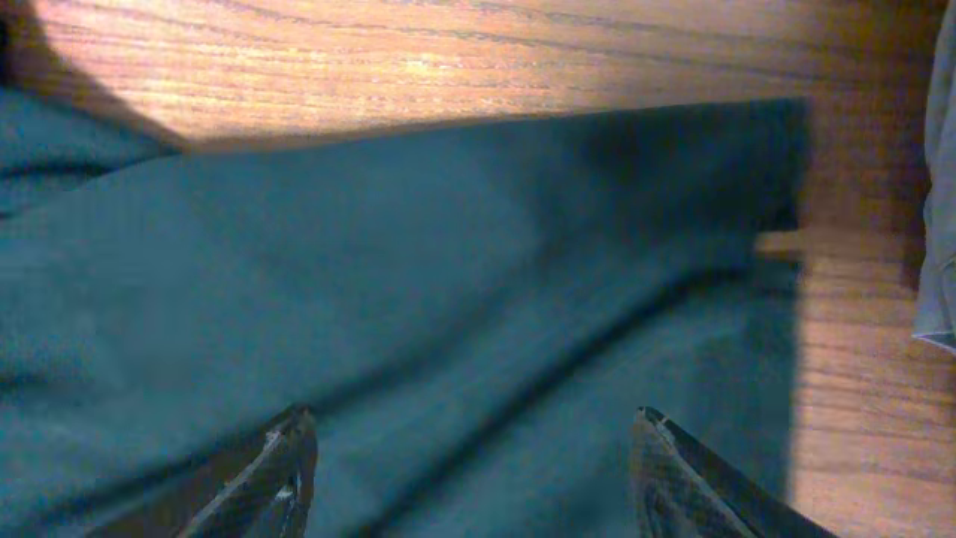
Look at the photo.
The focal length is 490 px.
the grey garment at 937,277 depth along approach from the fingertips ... 50 millimeters
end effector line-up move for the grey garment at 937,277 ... 129 millimeters right / 13 millimeters up
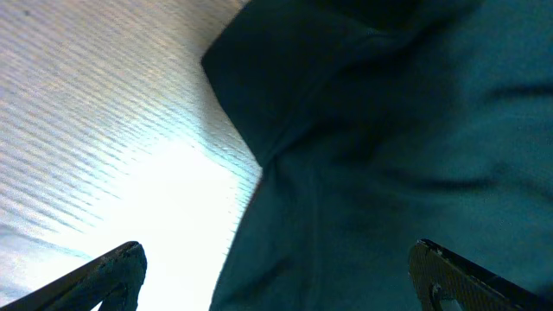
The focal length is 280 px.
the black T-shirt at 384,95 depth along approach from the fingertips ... 117 millimeters
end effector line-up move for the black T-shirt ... 72 millimeters right / 26 millimeters up
